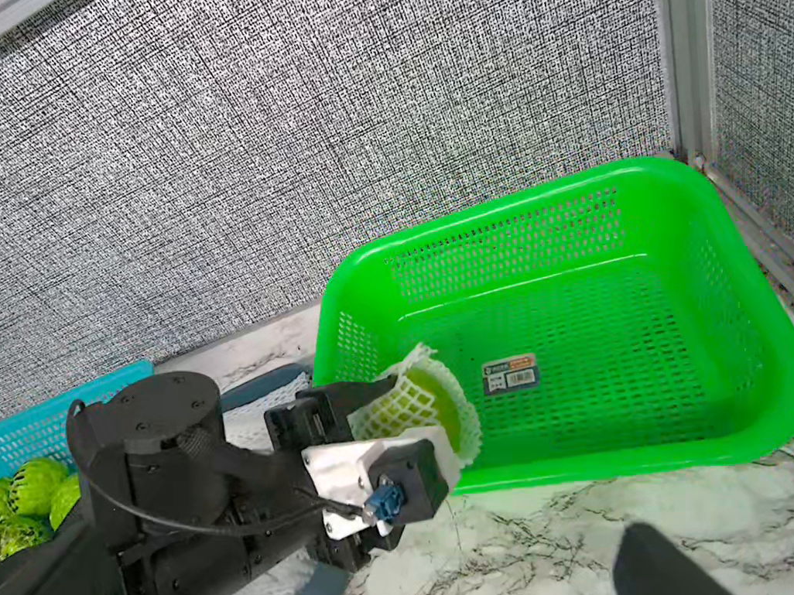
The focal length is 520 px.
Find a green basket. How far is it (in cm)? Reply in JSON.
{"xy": [602, 275], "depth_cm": 56.2}
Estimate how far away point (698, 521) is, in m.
0.388
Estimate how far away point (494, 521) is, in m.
0.452
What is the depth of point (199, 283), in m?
0.737
